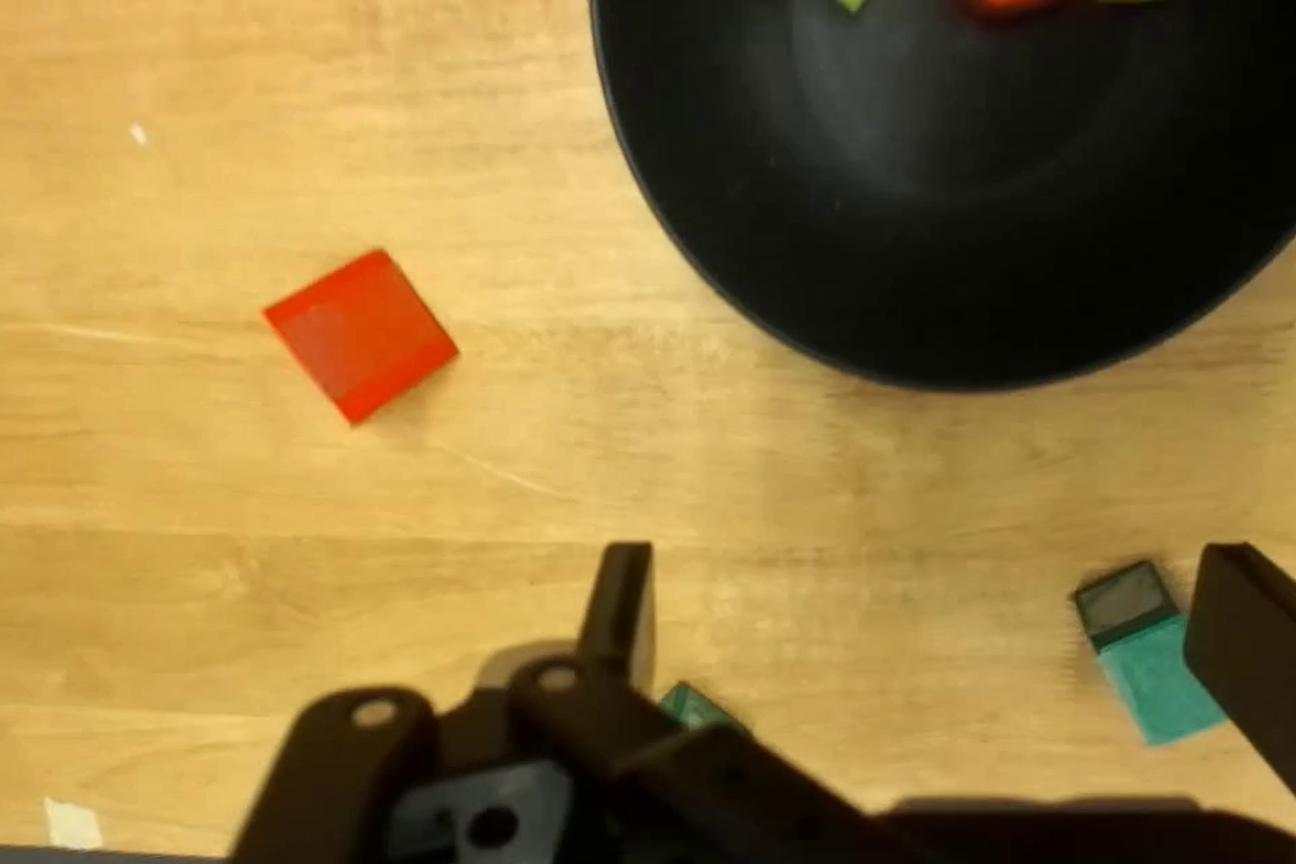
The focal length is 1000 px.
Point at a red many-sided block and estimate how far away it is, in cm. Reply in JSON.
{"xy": [358, 329], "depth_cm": 29.7}
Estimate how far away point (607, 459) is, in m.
0.330
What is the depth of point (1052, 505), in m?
0.320
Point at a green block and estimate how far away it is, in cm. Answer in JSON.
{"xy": [1169, 704], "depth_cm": 29.9}
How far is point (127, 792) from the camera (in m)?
0.408
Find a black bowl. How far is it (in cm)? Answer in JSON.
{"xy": [970, 199], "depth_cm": 28.1}
